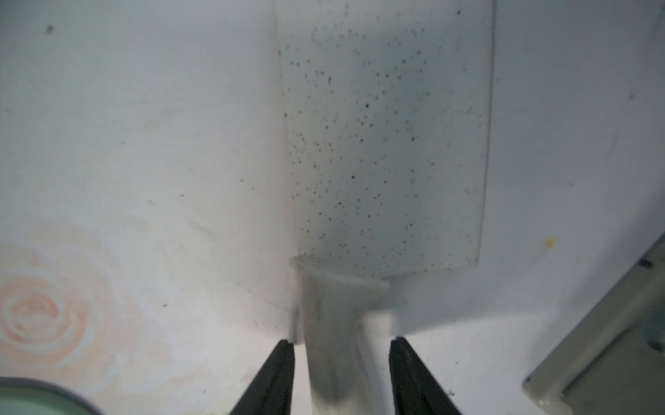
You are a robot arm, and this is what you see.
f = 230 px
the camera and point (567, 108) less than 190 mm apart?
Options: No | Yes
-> Yes
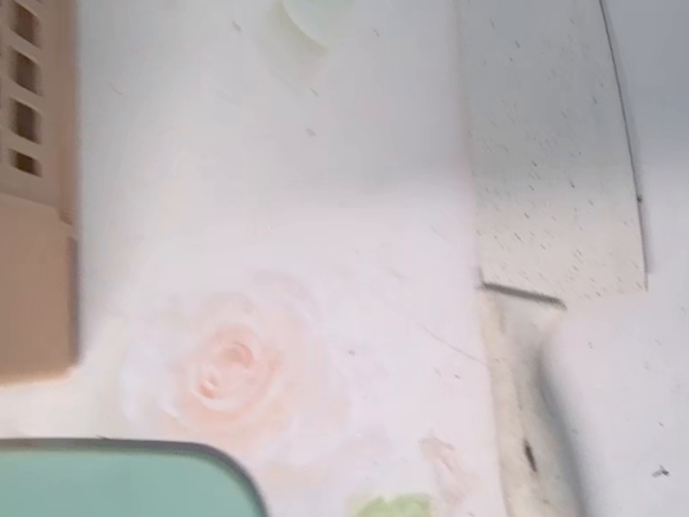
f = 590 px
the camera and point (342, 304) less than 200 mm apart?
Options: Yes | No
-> No
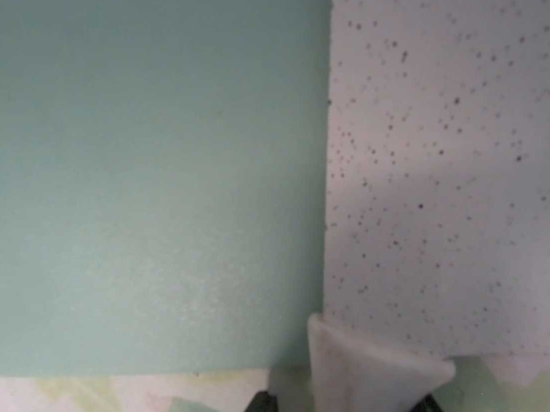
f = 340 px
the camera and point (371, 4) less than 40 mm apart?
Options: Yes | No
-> No
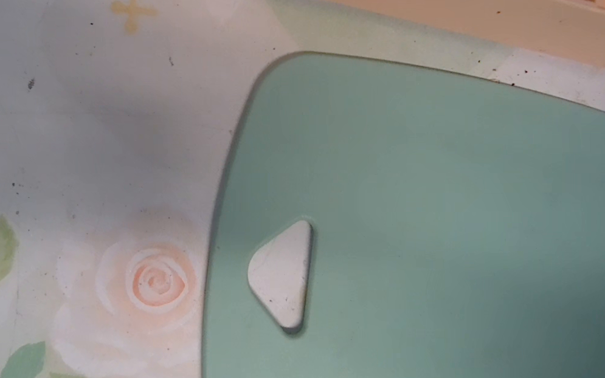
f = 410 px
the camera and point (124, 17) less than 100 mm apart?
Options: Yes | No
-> No
